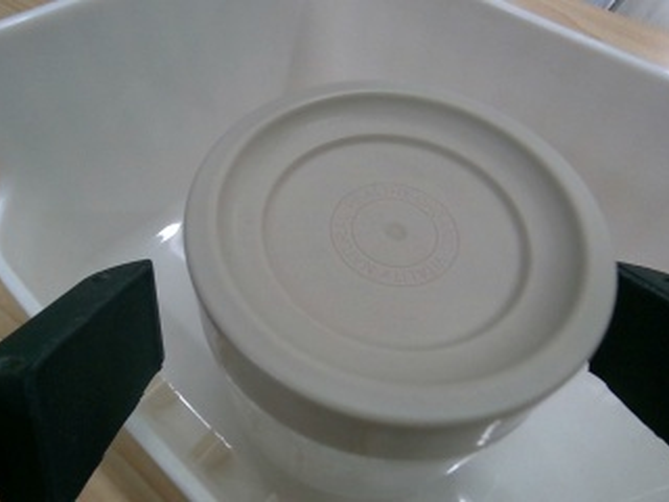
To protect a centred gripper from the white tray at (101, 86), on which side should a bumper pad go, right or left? left
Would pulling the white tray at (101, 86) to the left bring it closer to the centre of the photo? no
